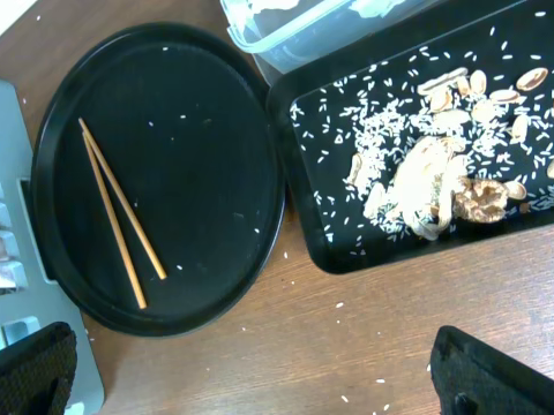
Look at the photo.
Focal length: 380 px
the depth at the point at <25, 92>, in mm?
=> ~526 millimeters
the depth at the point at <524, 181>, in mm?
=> ~312 millimeters
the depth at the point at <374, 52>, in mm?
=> ~344 millimeters
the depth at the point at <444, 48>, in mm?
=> ~334 millimeters
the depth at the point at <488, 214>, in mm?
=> ~315 millimeters
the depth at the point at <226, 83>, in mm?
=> ~405 millimeters
